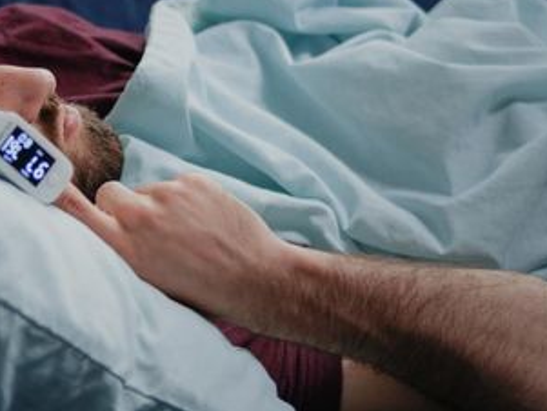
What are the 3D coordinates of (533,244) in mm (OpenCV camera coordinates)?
(256, 38, 1192)

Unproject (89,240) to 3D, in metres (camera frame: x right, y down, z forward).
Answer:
(-0.11, 0.02, 0.73)

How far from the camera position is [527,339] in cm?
92

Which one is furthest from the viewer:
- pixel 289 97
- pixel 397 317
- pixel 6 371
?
pixel 289 97

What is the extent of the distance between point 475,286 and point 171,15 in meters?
0.53

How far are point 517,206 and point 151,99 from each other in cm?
37

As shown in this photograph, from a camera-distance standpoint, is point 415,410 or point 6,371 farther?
point 415,410

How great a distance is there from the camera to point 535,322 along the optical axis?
93cm

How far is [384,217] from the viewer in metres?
1.13

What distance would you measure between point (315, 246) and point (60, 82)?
34 centimetres

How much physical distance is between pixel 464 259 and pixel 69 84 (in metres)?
0.45

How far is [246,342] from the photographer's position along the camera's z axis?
36.0 inches

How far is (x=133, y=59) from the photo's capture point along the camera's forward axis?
128cm

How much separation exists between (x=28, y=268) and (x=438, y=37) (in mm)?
805

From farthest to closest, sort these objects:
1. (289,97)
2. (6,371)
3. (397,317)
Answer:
(289,97) → (397,317) → (6,371)

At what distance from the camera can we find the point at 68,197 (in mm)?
872

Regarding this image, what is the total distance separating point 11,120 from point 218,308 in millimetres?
205

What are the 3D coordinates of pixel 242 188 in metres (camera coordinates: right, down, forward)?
(-0.03, -0.02, 1.09)

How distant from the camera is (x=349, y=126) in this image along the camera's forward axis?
124cm

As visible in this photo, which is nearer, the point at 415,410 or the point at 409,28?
the point at 415,410

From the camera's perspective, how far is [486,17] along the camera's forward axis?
1449 mm

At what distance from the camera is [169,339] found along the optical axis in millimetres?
724
